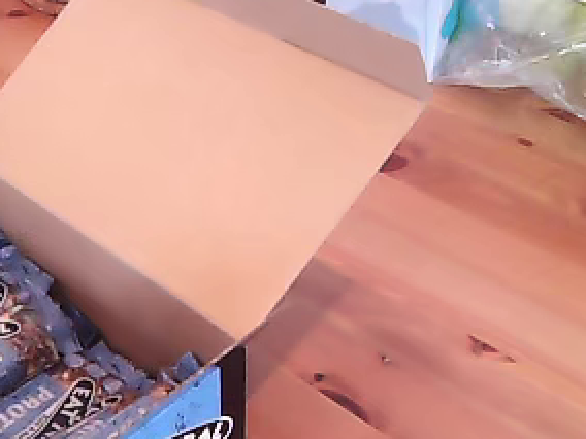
| pixel <452, 89> z distance from camera (centimetres) | 77.3 |
| pixel <228, 421> distance from viewpoint (centimetres) | 42.4 |
| pixel <438, 343> camera range (centimetres) | 54.4 |
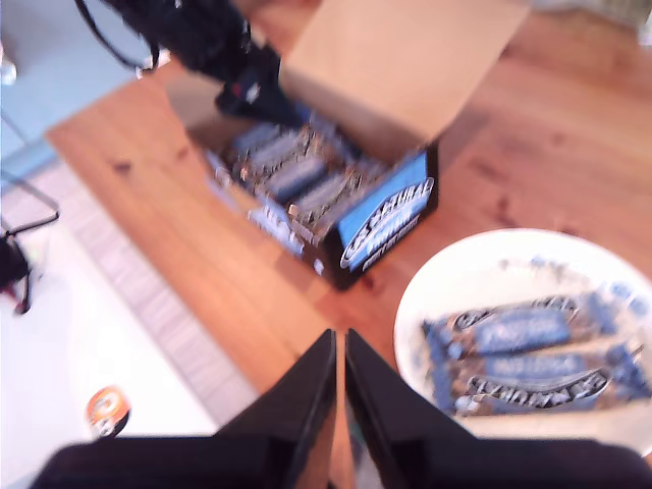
| pixel <619, 372> z distance from camera (centimetres) | 31.5 |
| pixel <289, 332> distance from viewpoint (centimetres) | 41.8 |
| pixel <97, 80> camera range (centimetres) | 183.2 |
